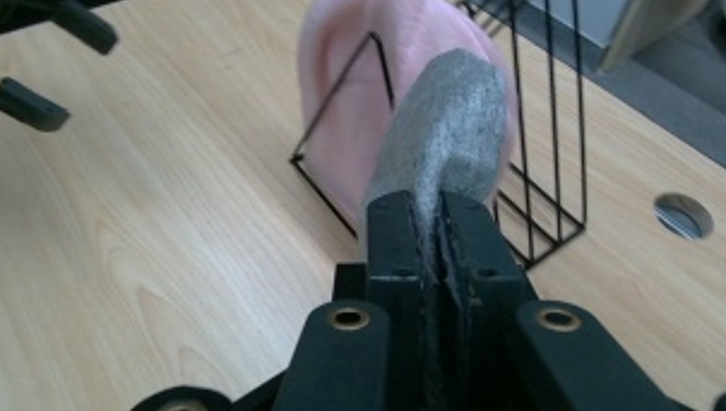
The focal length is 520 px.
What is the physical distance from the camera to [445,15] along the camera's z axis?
0.250 meters

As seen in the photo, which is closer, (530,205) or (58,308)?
(58,308)

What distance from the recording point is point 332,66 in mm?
317

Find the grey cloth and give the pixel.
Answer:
(450, 130)

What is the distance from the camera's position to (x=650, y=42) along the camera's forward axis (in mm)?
1626

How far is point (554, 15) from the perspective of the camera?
1585 millimetres

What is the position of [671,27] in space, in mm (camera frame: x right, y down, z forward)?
(1019, -587, 1675)

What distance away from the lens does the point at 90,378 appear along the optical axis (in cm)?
32.4

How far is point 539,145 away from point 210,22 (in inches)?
14.44

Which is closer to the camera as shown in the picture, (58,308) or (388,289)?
(388,289)

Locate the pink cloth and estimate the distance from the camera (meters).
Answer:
[364, 68], 0.296 meters

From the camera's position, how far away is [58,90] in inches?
19.07

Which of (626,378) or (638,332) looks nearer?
(626,378)

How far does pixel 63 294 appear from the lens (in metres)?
0.358

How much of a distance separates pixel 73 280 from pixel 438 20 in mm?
299

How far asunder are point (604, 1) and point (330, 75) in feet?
4.616

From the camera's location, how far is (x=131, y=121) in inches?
18.25

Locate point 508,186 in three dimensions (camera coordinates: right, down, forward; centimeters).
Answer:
(12.4, -1.6, 43.9)

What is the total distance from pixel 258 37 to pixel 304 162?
19.0 cm
